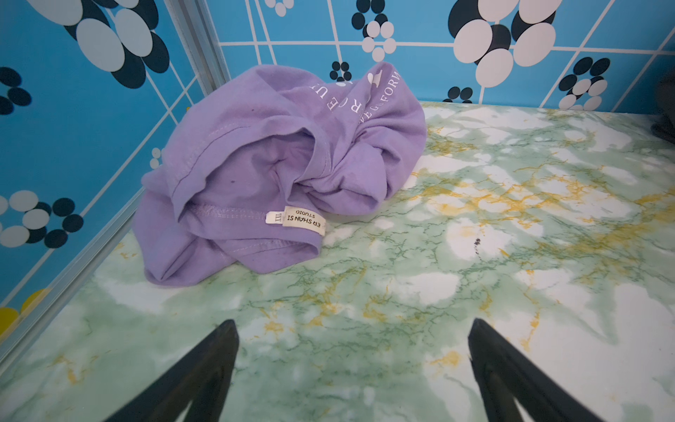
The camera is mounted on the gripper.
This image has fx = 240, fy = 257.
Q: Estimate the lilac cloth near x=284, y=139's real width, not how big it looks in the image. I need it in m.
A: Somewhere near 0.165 meters.
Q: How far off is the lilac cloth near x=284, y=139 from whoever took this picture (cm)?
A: Roughly 19.8 centimeters.
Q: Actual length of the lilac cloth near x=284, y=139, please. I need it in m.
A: 0.296 meters.
